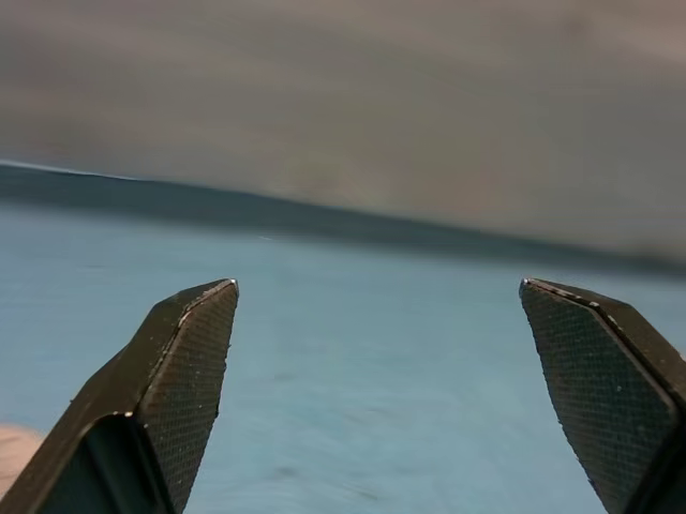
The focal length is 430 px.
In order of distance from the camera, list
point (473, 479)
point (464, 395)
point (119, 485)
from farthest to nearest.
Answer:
1. point (464, 395)
2. point (473, 479)
3. point (119, 485)

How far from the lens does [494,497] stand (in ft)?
0.698

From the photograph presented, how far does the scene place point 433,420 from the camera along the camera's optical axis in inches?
10.13

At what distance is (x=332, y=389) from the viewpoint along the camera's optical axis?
0.880 feet

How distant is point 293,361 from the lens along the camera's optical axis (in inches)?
11.27

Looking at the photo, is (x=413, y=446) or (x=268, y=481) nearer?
(x=268, y=481)

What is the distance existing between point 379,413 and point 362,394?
0.73 inches

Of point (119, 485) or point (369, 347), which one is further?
point (369, 347)

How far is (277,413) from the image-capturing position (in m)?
0.241

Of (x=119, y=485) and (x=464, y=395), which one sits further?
(x=464, y=395)

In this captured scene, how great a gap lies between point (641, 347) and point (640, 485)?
0.021 meters

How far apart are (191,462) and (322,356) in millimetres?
223

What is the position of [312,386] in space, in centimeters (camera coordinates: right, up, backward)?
(-1.9, -7.8, -26.8)

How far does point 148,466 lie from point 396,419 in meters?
0.209

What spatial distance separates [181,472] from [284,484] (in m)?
0.146

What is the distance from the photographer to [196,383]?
79mm

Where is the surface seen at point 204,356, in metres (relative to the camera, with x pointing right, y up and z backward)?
(-0.027, -0.019, -0.084)

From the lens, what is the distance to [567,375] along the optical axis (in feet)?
0.279

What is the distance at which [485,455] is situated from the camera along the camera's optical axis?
9.35 inches

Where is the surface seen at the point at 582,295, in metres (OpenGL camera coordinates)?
(0.047, -0.006, -0.081)

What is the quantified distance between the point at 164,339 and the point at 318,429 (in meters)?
0.184

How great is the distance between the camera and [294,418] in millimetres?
241

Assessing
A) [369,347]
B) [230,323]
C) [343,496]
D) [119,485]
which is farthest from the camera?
[369,347]
